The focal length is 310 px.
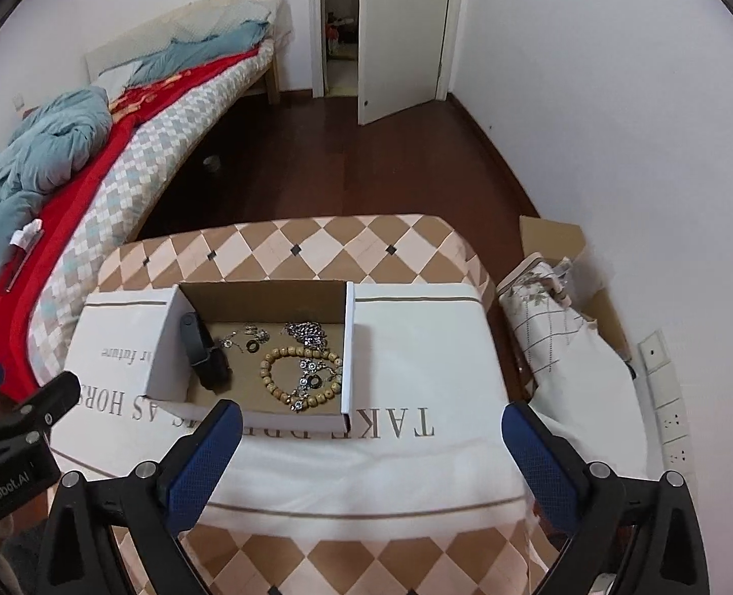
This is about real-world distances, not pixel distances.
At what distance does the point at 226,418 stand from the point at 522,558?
0.959 ft

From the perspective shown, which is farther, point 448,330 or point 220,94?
point 220,94

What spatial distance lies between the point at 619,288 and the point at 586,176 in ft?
1.190

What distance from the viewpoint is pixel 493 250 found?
104.6 centimetres

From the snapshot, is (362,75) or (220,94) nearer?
(220,94)

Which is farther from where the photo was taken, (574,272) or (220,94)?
(220,94)

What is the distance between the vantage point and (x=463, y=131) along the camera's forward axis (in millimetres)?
1597

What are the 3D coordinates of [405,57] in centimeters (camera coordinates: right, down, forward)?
(22.0, -140.4, 142.0)

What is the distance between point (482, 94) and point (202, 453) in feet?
6.222

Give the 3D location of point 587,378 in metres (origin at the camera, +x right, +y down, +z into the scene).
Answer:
(0.487, 0.171, 0.546)

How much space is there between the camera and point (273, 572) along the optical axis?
18.6 centimetres

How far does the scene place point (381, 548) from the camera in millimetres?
205

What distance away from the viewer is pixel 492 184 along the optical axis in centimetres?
128.8

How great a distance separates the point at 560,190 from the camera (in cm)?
88.5

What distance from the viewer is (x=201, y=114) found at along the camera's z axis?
0.780 m

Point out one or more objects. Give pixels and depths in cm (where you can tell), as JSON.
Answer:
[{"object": "black watch", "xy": [204, 352], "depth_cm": 25.9}, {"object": "white printed cloth", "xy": [425, 374], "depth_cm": 30.3}, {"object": "open cardboard box", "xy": [344, 356]}, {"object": "silver chain", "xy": [308, 331]}, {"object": "wooden bead bracelet", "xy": [278, 374]}, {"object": "door", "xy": [399, 40]}]

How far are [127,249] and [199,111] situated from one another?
2.167 feet

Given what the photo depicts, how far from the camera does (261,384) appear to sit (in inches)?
11.51
